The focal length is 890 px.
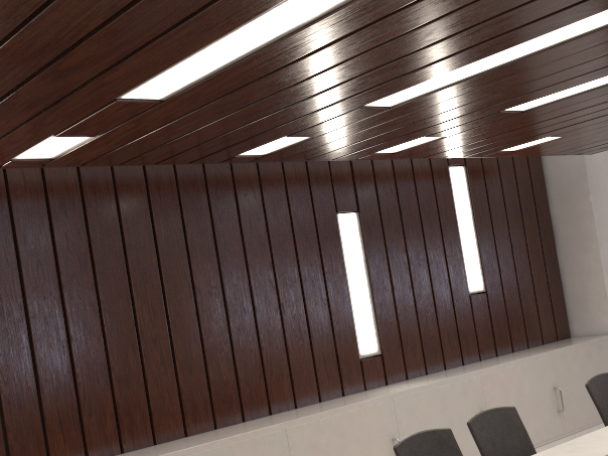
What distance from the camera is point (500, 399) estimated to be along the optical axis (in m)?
6.64

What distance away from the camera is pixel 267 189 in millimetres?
6059

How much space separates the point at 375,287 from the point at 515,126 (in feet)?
5.35

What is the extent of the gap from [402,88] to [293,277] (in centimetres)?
231

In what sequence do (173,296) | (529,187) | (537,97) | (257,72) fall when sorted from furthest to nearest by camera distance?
(529,187), (173,296), (537,97), (257,72)

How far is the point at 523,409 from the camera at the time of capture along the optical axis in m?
6.80

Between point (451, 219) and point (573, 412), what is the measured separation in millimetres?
1853

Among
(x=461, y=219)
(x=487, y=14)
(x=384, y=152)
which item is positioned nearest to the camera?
(x=487, y=14)

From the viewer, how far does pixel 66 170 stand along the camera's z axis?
513 centimetres

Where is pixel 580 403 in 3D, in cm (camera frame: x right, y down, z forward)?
(227, 144, 729)

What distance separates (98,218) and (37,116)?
1.76 metres

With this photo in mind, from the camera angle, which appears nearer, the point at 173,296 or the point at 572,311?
the point at 173,296

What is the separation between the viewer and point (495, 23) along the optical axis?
128 inches

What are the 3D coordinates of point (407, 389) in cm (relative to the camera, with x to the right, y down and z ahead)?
(70, 110, 605)

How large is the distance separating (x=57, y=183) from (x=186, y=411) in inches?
61.0

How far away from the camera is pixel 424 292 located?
22.7 ft

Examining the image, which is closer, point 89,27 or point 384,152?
point 89,27

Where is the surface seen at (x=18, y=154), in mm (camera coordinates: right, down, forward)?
(-1308, -336, 4104)

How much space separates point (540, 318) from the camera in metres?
7.81

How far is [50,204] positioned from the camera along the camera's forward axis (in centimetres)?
502

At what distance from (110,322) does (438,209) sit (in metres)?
3.08

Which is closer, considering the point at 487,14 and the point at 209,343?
the point at 487,14

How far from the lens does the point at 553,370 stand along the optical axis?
7.12 meters
